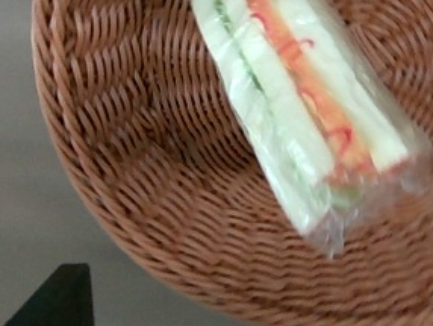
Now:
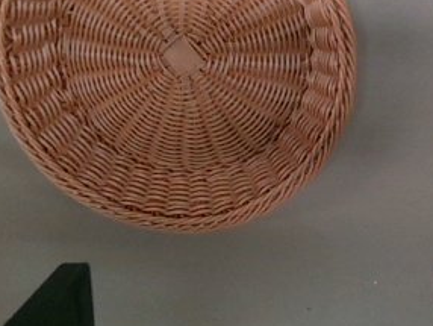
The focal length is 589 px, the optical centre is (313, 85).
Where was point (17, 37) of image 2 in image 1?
[83, 27]
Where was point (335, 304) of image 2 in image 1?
out of view
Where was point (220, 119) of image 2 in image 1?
hidden
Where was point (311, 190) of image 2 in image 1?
out of view
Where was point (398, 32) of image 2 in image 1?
out of view
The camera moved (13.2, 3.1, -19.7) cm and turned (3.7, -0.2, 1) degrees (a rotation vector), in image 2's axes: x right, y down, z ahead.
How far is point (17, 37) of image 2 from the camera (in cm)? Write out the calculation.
In image 1: (83, 27)
Lens distortion: small
Without the rotation = (83, 27) rotated by (-3.7, 0.2, -1) degrees = (86, 69)
Shift in x = 86 - 17 = 69 px
Pixels from centre = 86 - 313 = -227 px
Depth = (focal length * move right - pixels from centre * move ahead) / shift = (589 * 13.2 - (-227) * (-19.7)) / 69 = (7774.8 - 4471.9) / 69 = 3302.9 / 69 = 47.9 cm
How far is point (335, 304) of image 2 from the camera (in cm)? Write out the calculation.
In image 1: out of view, so can't triangulate
Estimated depth ~ 59.1 cm
